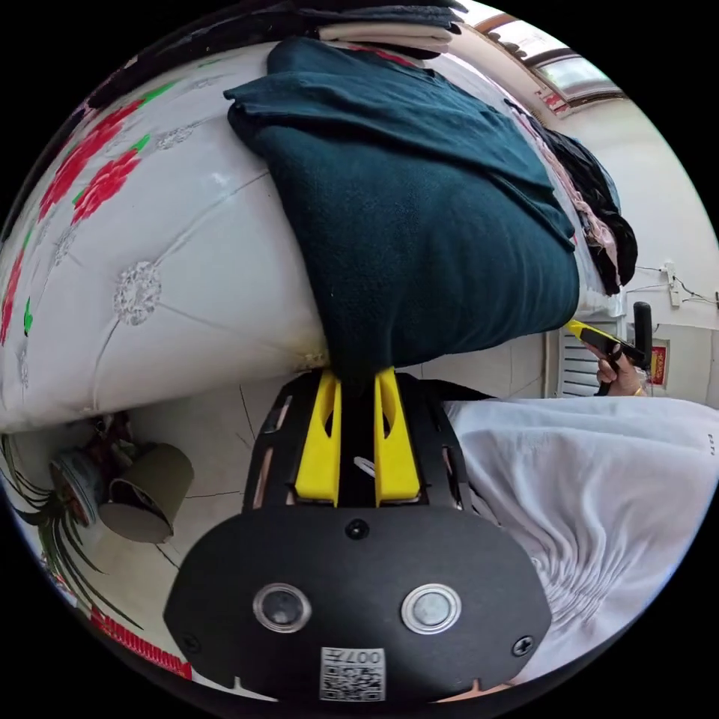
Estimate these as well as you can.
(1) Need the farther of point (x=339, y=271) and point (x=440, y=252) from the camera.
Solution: point (x=440, y=252)
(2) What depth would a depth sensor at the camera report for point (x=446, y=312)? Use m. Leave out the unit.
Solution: 0.118
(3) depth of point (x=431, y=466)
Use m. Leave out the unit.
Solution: 0.067
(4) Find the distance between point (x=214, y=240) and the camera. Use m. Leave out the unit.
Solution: 0.073
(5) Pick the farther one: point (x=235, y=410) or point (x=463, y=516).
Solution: point (x=235, y=410)
